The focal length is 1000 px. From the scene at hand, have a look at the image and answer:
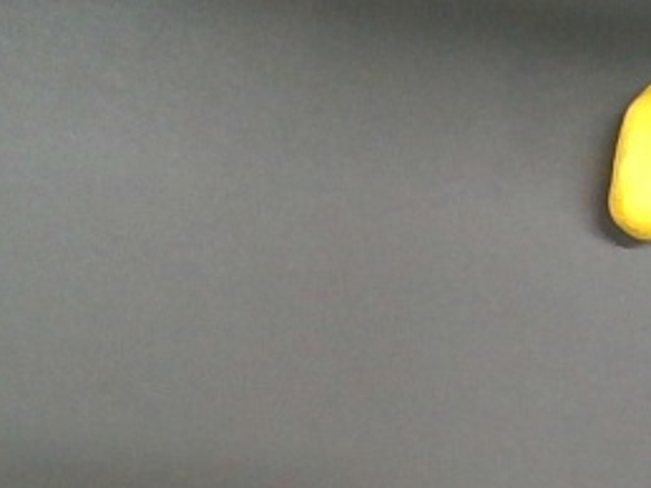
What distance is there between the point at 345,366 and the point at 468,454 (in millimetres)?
89

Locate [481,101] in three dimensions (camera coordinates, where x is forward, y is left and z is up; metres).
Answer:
(0.567, -0.088, 0.080)

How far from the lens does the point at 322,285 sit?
0.584 metres

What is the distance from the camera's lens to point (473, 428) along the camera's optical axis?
57.4 cm

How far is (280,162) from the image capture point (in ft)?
1.917

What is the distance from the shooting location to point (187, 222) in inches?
23.36

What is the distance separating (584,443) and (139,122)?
0.314 metres

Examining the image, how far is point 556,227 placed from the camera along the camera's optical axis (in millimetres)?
563

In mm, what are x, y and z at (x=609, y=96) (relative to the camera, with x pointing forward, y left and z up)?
(557, -159, 83)

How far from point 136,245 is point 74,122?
0.075 meters

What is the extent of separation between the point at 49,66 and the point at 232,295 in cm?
16.0

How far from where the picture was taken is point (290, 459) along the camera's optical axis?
0.590 meters

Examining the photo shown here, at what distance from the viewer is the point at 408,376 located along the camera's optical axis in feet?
1.899

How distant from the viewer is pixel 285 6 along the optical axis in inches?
22.85

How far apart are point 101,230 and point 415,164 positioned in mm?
184

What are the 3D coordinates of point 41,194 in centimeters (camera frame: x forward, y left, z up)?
(60.6, 15.9, 2.6)

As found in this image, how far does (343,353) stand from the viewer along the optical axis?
0.584 m

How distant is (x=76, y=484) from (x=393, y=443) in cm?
19.0
